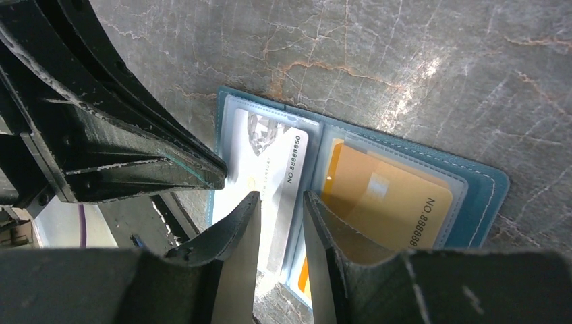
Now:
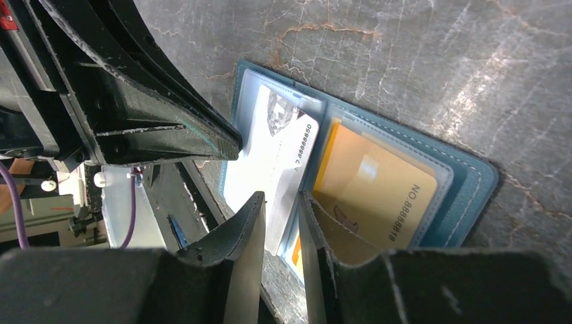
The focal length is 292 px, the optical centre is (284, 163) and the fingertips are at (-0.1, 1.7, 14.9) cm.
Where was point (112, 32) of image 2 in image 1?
[82, 62]
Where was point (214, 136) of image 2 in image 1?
[200, 168]
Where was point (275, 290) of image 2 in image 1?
[271, 322]
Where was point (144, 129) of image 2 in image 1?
[123, 164]
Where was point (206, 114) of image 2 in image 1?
[191, 145]
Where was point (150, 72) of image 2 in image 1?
[128, 104]
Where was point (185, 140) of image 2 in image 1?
[168, 172]
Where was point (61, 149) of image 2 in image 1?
[20, 194]
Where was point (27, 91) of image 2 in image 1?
out of view
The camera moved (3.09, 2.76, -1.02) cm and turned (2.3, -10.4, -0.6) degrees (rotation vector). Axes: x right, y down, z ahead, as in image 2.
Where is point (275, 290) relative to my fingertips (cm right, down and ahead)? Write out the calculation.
Match in image 1: (271, 322)
Lens distortion: small
Corrected for the turn = (271, 322) rotated by (-2.3, 10.4, 0.6) degrees = (323, 339)
Shift in y = 339 - 290 = 49 px
Pixels from centre = 339 - 163 = 176 px
Depth = (focal length * move down - pixels from centre * move ahead) / shift = (292 * 2.76 - 176 * (-1.02)) / 49 = (805.92 - (-179.52)) / 49 = 985.44 / 49 = 20.1 cm
Right of the camera = (x - centre x) * depth / focal length = (275 - 284) * 20.1 / 292 = -0.6 cm
Down from the camera = (y - centre y) * depth / focal length = (290 - 163) * 20.1 / 292 = 8.7 cm
From the fingertips = (right, down, depth) - fingertips = (-0.6, 8.7, 20.1) - (-0.1, 1.7, 14.9) = (-0.5, 7.0, 5.2) cm
Would the fingertips close on that exact spot? no
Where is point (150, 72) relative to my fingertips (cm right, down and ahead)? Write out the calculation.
Match in image 1: (128, 104)
Lens distortion: small
Corrected for the turn = (128, 104) rotated by (-2.3, 10.4, 0.6) degrees = (192, 119)
Shift in y = 119 - 72 = 47 px
Pixels from centre = 119 - 163 = -44 px
Depth = (focal length * move down - pixels from centre * move ahead) / shift = (292 * 2.76 - (-44) * (-1.02)) / 47 = (805.92 - 44.88) / 47 = 761.04 / 47 = 16.2 cm
Right of the camera = (x - centre x) * depth / focal length = (150 - 284) * 16.2 / 292 = -7.4 cm
Down from the camera = (y - centre y) * depth / focal length = (72 - 163) * 16.2 / 292 = -5.0 cm
From the fingertips = (right, down, depth) - fingertips = (-7.4, -5.0, 16.2) - (-0.1, 1.7, 14.9) = (-7.3, -6.7, 1.3) cm
Would the fingertips close on that exact spot? no
